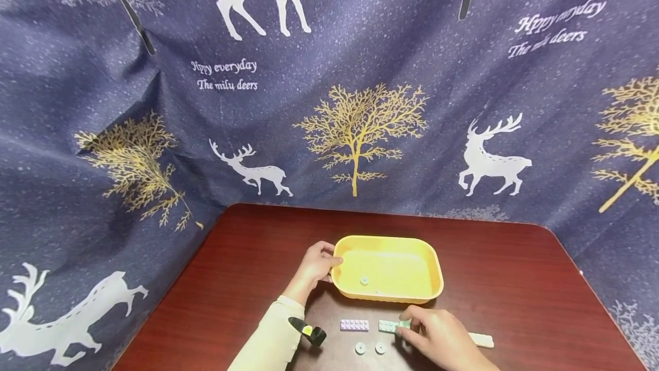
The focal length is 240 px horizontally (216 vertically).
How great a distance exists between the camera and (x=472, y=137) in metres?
0.557

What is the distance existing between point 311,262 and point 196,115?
0.451 metres

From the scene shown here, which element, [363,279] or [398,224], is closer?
[363,279]

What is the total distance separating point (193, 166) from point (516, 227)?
93.3 cm

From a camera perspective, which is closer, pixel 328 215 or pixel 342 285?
pixel 342 285

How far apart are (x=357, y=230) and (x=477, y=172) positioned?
0.368m

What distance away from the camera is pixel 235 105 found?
519 millimetres

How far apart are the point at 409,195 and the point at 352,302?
35.0cm

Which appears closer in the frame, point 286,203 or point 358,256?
point 358,256

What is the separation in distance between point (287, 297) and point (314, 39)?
51.6 centimetres

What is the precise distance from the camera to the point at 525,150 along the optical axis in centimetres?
54.8

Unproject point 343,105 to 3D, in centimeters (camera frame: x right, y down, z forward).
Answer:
(2.4, -17.7, 47.8)

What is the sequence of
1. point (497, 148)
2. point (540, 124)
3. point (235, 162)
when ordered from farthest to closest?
point (235, 162) → point (497, 148) → point (540, 124)

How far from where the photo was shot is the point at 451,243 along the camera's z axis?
654mm

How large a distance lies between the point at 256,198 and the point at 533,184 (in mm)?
784

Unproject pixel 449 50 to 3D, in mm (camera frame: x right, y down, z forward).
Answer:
(212, -272, 434)

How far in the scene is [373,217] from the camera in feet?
2.598

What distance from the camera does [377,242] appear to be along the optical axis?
60.5 centimetres

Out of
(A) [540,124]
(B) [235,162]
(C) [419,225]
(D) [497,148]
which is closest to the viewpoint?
(A) [540,124]

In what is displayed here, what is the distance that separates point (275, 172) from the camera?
674 millimetres

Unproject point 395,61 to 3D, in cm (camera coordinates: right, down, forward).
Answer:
(11.6, -24.9, 43.5)

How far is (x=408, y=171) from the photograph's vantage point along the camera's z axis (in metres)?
0.616

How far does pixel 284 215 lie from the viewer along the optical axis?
81.4cm
